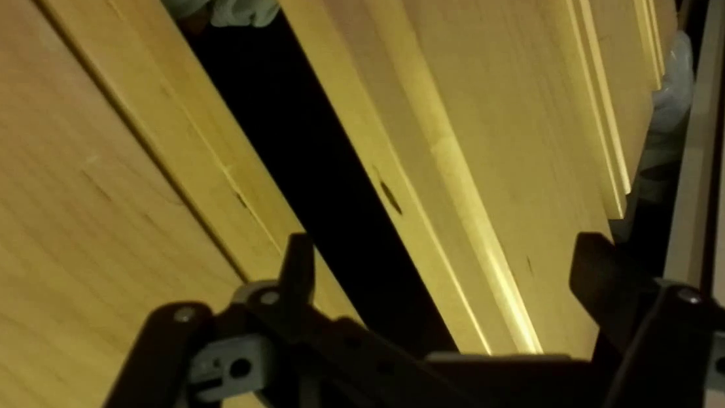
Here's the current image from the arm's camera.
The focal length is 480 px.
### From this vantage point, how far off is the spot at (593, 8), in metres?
0.40 metres

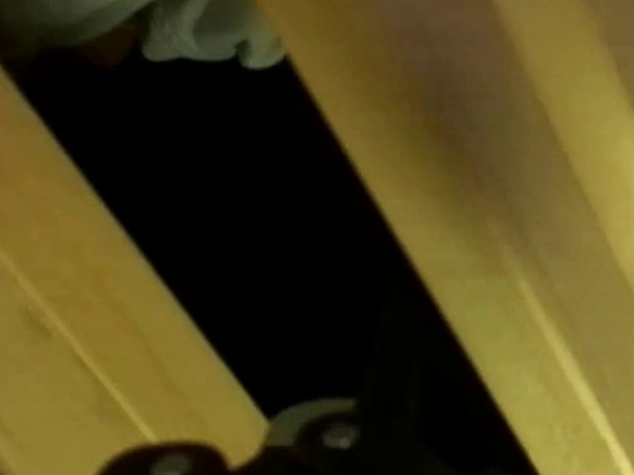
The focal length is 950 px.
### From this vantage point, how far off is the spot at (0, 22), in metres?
0.27 metres

